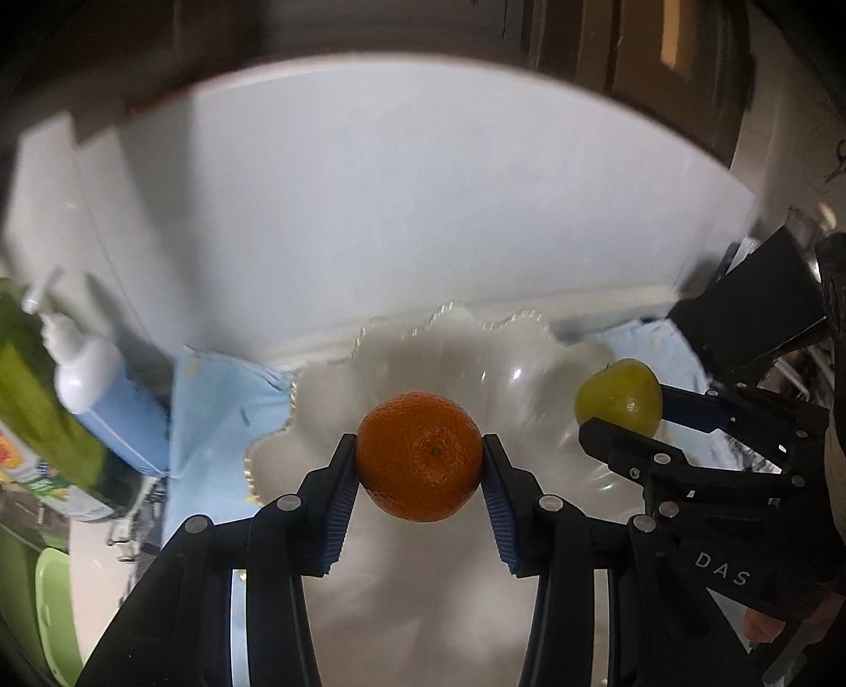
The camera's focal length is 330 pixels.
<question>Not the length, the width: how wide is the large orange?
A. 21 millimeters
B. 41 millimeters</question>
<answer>B</answer>
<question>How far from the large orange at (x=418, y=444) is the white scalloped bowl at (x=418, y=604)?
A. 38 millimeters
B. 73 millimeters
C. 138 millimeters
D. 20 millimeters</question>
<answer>C</answer>
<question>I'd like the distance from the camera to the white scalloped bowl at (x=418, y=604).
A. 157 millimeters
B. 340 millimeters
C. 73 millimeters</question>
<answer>A</answer>
